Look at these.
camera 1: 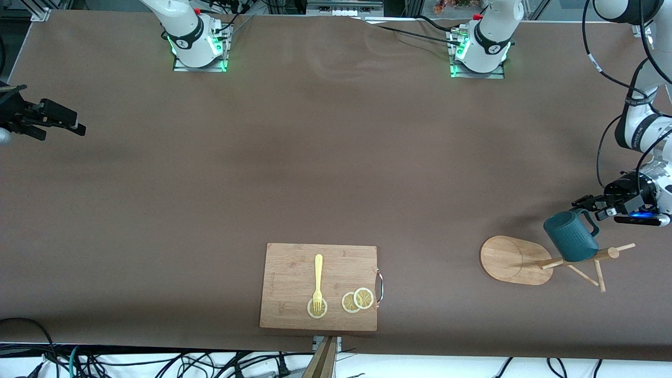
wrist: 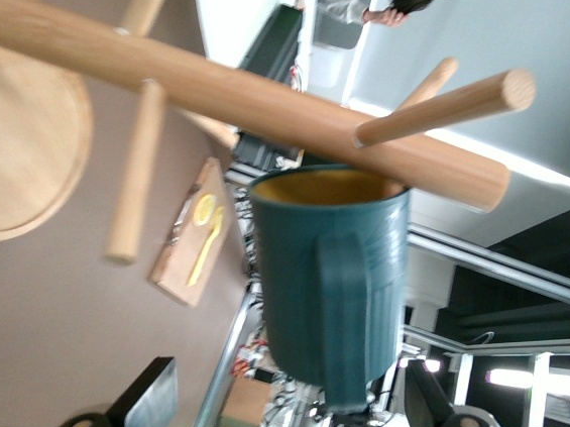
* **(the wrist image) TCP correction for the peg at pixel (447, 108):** 4.8 centimeters right, then 9.8 centimeters up
